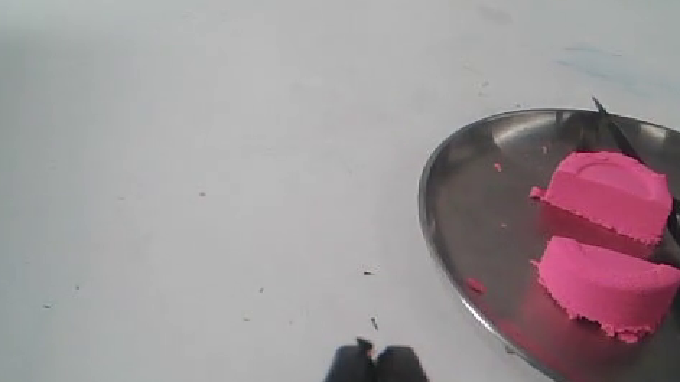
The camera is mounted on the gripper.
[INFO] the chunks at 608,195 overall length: 6.6 cm
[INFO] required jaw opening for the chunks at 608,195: 4.6 cm
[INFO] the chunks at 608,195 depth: 40.6 cm
